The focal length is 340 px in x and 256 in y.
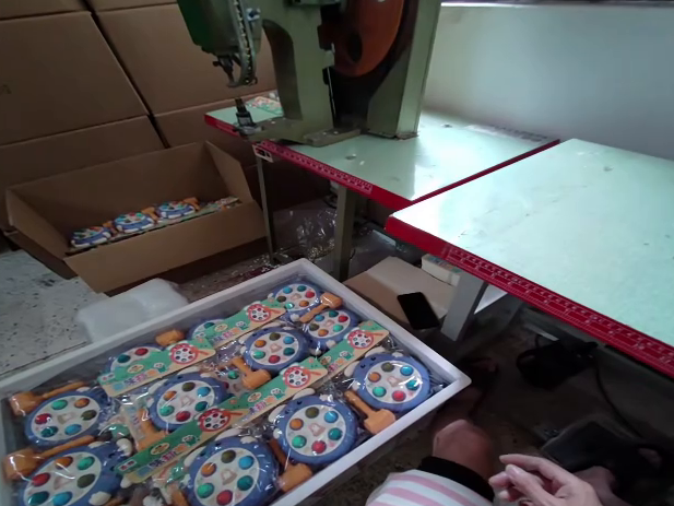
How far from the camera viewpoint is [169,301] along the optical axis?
1.033 metres

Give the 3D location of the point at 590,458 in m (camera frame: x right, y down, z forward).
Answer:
(0.605, 0.642, 0.696)

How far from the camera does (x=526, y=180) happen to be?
2.076 ft

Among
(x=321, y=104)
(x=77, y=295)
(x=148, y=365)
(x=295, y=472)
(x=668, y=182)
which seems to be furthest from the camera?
(x=77, y=295)

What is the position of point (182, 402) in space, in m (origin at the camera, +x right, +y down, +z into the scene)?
(-0.321, 0.410, 0.657)

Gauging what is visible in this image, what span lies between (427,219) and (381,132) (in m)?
0.566

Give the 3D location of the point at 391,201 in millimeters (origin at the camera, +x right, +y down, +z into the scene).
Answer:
(115, -138, 750)

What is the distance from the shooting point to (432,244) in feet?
1.652

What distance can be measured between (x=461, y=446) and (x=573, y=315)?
33.8cm

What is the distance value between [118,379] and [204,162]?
4.052 feet

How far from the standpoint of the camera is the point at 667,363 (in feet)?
1.050

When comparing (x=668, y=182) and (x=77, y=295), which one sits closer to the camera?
(x=668, y=182)

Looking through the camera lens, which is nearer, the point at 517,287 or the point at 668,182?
the point at 517,287

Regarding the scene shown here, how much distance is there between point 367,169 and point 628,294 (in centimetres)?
61.7

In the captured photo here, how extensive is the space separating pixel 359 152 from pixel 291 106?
0.707 feet

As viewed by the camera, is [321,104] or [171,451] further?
[321,104]

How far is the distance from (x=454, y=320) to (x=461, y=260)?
349 mm

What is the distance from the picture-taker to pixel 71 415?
0.678 metres

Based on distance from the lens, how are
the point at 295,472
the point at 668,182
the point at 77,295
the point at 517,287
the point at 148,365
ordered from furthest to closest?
the point at 77,295 → the point at 148,365 → the point at 668,182 → the point at 295,472 → the point at 517,287

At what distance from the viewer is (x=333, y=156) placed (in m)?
0.936

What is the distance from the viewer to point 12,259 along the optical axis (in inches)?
71.61

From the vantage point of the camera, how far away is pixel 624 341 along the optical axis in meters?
0.344

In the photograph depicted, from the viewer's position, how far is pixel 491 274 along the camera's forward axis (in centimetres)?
44.4
